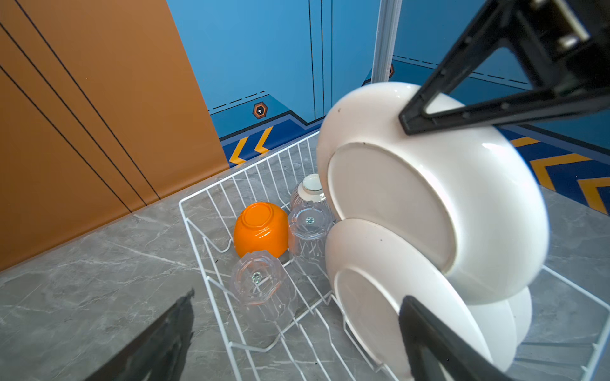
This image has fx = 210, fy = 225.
Question: How far forward is the orange bowl @ x=261, y=225, measured from the fingertips along where the gripper points?
a: 42.5 centimeters
b: 135.8 centimeters
c: 23.8 centimeters
d: 76.0 centimeters
Answer: c

Question: can u tell if the orange bowl @ x=261, y=225 is left or right of gripper
a: right
b: left
Answer: b

